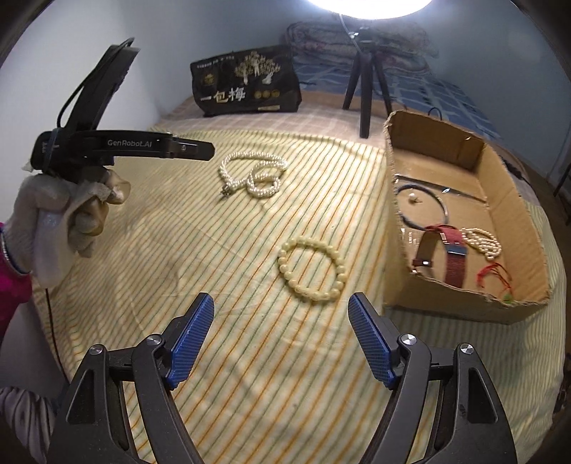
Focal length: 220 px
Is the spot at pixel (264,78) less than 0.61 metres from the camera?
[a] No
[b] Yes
[b] Yes
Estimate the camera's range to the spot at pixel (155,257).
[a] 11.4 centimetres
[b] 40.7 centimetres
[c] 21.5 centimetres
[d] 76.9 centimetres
[c] 21.5 centimetres
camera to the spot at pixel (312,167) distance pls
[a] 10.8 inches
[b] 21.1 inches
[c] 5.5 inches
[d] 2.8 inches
[a] 10.8 inches
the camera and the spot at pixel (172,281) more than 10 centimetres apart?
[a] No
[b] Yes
[b] Yes
